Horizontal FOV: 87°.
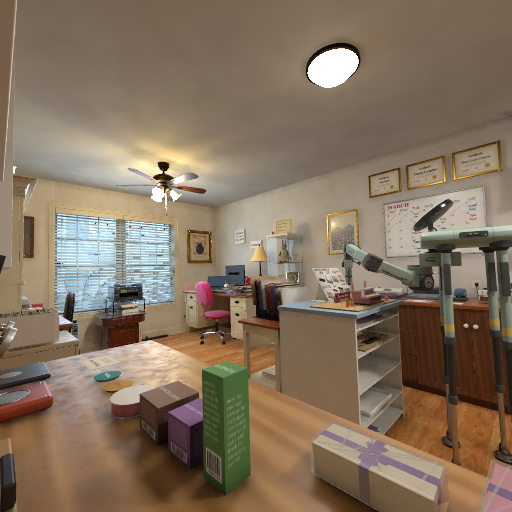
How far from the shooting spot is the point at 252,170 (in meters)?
3.54

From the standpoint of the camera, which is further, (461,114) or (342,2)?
(461,114)

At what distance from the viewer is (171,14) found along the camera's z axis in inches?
53.59

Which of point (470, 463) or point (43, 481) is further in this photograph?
point (470, 463)

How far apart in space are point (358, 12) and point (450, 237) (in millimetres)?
1266

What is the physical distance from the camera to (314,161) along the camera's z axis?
329.9 cm

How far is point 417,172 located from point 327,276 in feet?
5.63

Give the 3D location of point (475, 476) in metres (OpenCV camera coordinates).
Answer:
(0.290, 0.292, 0.353)

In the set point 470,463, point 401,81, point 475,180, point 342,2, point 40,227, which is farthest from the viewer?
point 40,227

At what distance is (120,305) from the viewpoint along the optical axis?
12.352 feet

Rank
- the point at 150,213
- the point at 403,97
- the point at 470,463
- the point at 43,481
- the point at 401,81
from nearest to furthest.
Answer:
the point at 43,481 → the point at 470,463 → the point at 401,81 → the point at 403,97 → the point at 150,213

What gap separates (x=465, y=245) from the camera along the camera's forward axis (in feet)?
4.75

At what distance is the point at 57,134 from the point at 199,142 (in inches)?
51.06

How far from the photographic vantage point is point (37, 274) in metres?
3.55

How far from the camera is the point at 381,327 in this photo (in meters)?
2.11

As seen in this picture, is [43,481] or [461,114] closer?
[43,481]

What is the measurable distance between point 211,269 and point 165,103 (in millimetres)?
3711

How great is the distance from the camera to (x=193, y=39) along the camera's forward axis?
1.51m

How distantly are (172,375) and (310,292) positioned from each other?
3324 millimetres

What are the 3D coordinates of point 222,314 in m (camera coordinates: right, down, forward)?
(-0.520, 0.908, 4.146)

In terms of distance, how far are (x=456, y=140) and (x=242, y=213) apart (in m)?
3.25

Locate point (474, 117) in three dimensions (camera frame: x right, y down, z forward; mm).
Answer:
(1966, -1246, 2405)

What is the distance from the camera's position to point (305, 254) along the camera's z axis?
395.6 cm
